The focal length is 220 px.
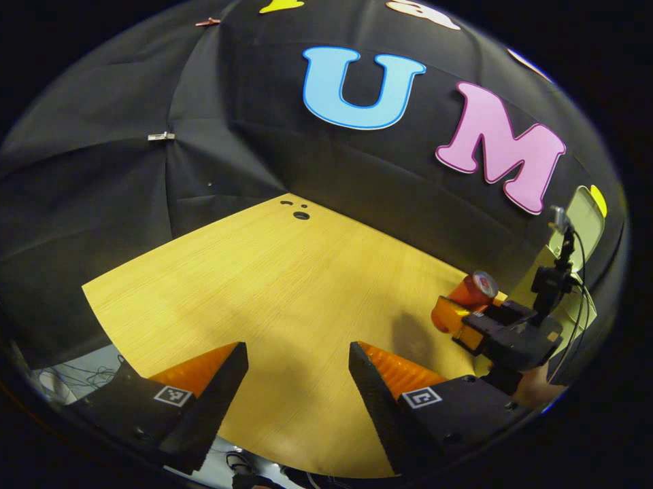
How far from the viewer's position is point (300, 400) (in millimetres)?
218

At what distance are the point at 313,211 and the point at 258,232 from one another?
0.866ft

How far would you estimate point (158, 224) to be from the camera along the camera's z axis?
589mm

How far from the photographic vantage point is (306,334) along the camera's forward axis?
1.059 ft

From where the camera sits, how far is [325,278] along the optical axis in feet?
1.514

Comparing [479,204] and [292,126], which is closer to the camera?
[479,204]

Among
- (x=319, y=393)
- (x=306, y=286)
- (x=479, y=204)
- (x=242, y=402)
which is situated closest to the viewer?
(x=242, y=402)

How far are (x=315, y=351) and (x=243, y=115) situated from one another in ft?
2.699

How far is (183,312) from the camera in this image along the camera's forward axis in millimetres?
272

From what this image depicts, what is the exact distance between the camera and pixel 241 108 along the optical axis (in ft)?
1.925

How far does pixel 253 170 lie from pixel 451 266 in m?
0.799

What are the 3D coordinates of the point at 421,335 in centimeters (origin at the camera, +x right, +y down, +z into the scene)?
(20.2, 20.6, 38.4)

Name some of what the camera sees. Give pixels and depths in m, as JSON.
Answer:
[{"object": "yellow wood-grain tabletop", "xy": [283, 285], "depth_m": 0.407}]

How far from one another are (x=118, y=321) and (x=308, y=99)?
2.464ft

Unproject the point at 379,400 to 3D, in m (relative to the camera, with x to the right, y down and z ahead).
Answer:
(0.031, 0.088, 0.081)

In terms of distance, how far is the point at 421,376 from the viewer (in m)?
0.091

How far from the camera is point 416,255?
0.674 m

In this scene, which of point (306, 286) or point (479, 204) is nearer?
point (306, 286)
